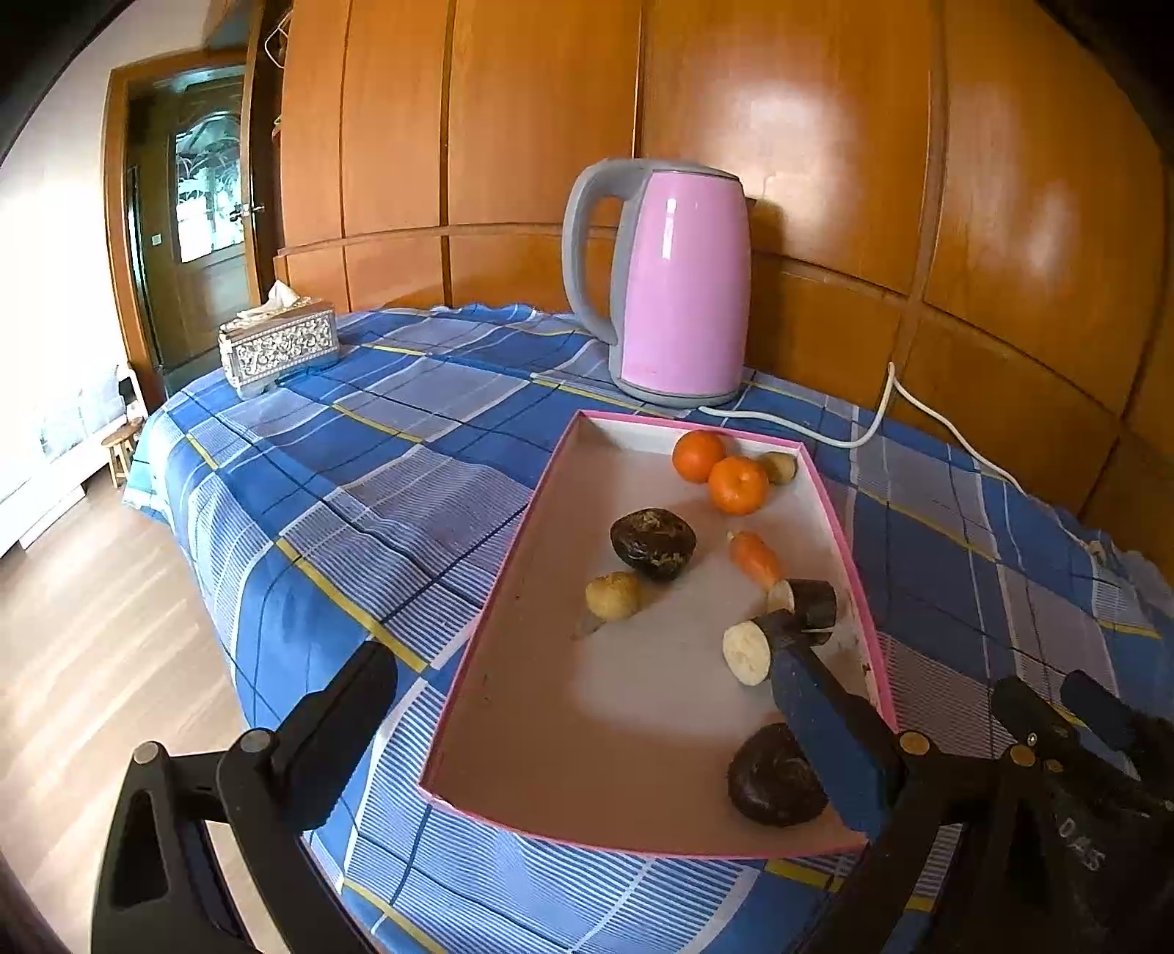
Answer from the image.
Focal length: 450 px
Operator: Which has the larger distance to the camera, the silver tissue box @ 263,349 or the small tan fruit @ 613,594? Answer in a sentence.
Robot: Of the silver tissue box @ 263,349 and the small tan fruit @ 613,594, the one sitting further away is the silver tissue box.
Operator: Before I do anything, I need to know how wide the small tan fruit @ 613,594 is. Answer in a sentence.
Robot: To grasp the small tan fruit @ 613,594, the gripper must open about 26 millimeters.
Operator: Distance, the silver tissue box @ 263,349 to the small tan fruit @ 613,594? Answer in a sentence.
Robot: The direct distance between the silver tissue box @ 263,349 and the small tan fruit @ 613,594 works out to 563 millimeters.
Operator: Please tell me the depth of the pink kettle @ 674,332 as seen from the camera. Answer in a sentence.
Robot: The z-distance from the camera to the pink kettle @ 674,332 is 395 millimeters.
